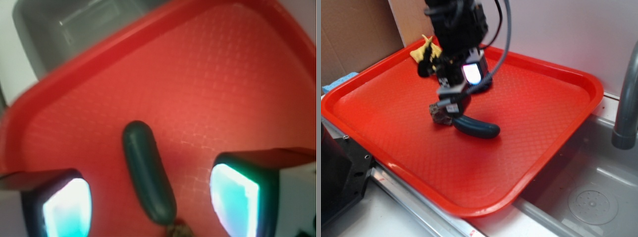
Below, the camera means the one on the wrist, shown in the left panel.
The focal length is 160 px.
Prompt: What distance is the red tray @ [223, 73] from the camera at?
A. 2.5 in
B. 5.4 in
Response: B

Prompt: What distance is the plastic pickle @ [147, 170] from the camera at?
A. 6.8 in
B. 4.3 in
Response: B

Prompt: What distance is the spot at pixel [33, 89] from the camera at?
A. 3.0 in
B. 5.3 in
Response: B

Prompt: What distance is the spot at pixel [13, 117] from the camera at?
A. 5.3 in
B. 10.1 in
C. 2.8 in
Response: A

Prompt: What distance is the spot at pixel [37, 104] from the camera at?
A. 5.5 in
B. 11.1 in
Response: A

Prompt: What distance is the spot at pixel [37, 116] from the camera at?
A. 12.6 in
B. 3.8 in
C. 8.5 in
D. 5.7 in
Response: D

